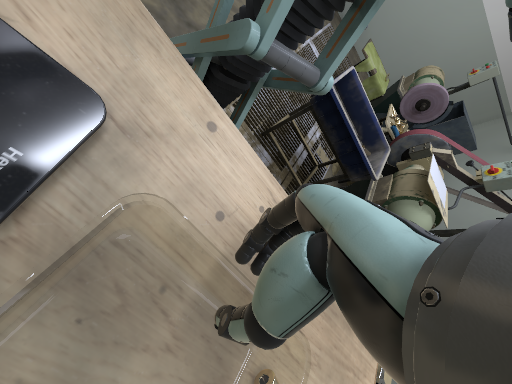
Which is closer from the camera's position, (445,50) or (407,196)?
(407,196)

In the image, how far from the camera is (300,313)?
0.09m

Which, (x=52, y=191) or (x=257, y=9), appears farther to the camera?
(x=257, y=9)

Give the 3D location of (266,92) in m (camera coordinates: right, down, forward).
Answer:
(0.080, -0.761, 1.742)

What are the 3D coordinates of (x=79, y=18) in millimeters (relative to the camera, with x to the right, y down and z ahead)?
(-144, -141, 185)

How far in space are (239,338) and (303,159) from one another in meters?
1.84

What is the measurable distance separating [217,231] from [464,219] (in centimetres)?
282.1

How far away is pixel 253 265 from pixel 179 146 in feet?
0.43

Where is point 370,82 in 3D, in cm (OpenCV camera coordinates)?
(106.9, -102.2, 212.5)

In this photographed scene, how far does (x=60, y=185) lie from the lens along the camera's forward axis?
159 millimetres

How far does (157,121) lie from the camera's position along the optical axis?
0.21 metres

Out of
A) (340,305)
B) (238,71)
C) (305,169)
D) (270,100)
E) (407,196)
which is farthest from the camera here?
(305,169)

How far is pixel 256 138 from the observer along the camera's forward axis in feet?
5.15

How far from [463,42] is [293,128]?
246.2 centimetres

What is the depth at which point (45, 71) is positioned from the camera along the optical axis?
5.92 inches

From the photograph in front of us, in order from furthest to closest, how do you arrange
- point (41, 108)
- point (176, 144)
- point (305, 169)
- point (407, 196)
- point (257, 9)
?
1. point (305, 169)
2. point (407, 196)
3. point (257, 9)
4. point (176, 144)
5. point (41, 108)

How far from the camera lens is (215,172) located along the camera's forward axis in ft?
0.80

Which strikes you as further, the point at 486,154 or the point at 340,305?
the point at 486,154

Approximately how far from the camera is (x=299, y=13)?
45.4 centimetres

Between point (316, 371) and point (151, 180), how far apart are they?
0.987 ft

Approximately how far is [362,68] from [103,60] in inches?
94.82

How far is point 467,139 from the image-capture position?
7.156 ft

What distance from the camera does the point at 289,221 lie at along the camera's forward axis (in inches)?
6.19
